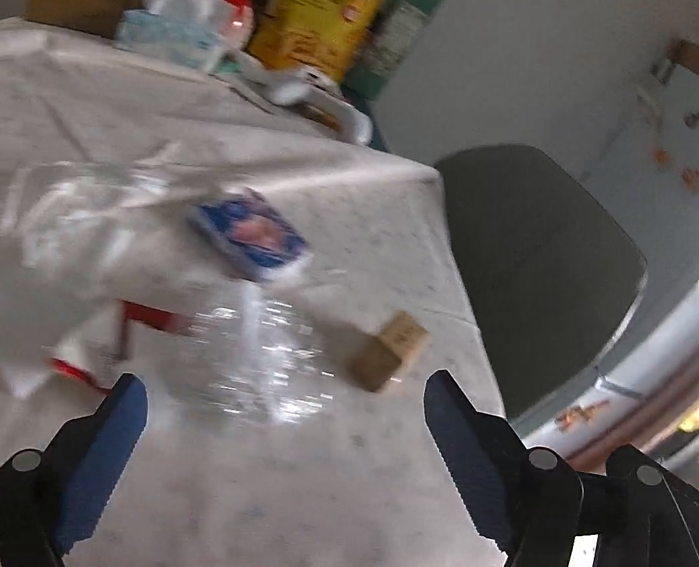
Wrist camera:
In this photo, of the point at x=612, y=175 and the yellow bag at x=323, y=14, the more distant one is the point at x=612, y=175.
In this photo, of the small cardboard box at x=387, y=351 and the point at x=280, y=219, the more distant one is the point at x=280, y=219.
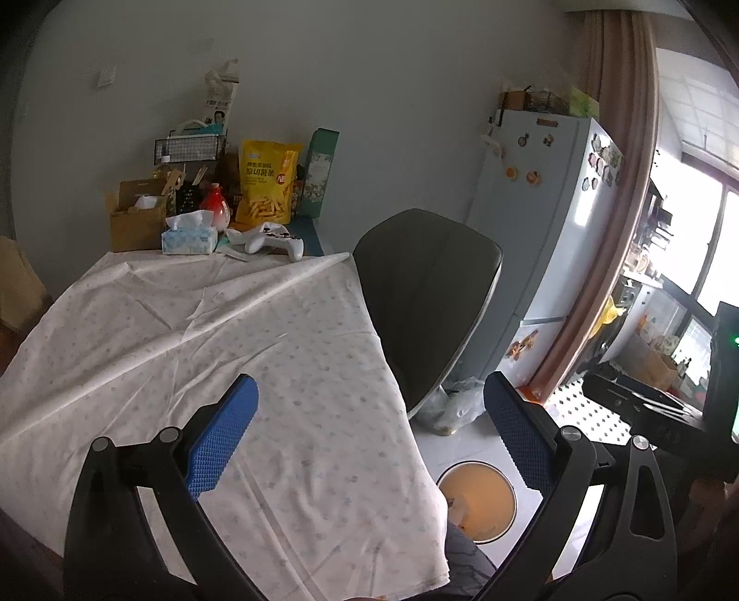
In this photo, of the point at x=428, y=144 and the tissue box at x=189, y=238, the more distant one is the point at x=428, y=144.
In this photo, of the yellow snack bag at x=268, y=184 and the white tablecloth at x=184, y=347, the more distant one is the yellow snack bag.
